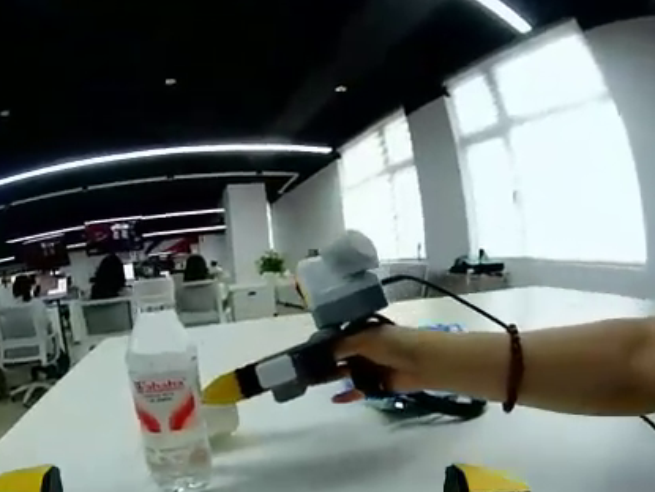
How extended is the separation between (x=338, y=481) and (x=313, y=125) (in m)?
4.983

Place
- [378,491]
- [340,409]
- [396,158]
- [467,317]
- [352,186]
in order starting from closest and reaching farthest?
[378,491] < [340,409] < [467,317] < [396,158] < [352,186]

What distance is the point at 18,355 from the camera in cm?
194.5

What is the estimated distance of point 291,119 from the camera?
457.4 cm

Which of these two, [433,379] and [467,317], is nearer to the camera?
[433,379]

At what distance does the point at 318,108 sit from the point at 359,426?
455.3 cm

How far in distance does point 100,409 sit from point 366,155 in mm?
4898

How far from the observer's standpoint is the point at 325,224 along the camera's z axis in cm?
565.6

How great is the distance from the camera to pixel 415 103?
3.789 meters

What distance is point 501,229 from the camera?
9.524 feet

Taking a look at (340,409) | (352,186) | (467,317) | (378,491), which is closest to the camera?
(378,491)

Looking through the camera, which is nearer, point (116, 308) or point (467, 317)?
point (467, 317)

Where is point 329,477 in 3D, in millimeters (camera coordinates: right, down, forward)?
(9, 192, 235)

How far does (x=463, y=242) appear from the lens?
3246 millimetres

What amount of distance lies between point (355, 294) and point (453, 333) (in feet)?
0.291

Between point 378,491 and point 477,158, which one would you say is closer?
point 378,491

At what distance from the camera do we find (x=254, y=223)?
225.69 inches

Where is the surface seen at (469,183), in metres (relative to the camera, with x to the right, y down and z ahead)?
(1.483, -0.695, 3.226)

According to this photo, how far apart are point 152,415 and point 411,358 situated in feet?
0.667

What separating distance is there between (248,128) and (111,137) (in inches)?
77.43

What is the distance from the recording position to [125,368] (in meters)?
0.565

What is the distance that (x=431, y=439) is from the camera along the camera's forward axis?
0.947ft

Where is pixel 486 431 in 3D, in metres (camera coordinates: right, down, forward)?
(0.182, 0.182, 0.289)
